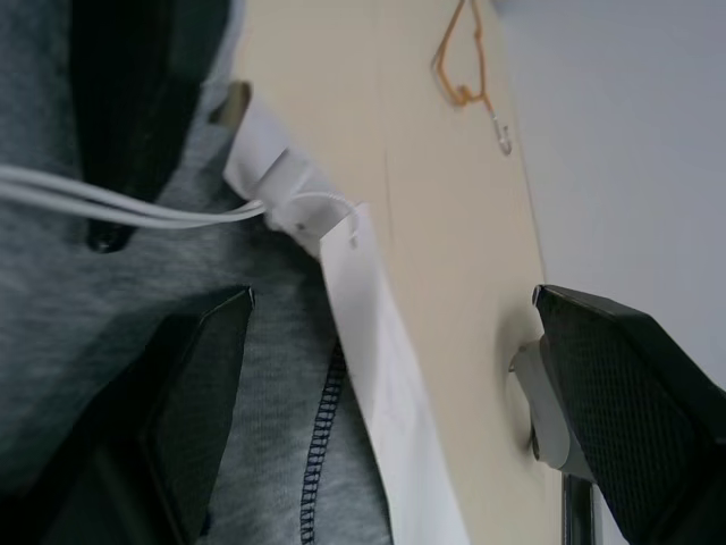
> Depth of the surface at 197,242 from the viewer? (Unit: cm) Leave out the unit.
9.8
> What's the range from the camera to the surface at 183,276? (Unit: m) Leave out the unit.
0.094
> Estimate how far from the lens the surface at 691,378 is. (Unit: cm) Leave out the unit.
6.2
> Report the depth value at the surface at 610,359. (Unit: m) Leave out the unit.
0.072
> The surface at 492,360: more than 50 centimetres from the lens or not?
No
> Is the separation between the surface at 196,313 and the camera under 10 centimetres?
Yes
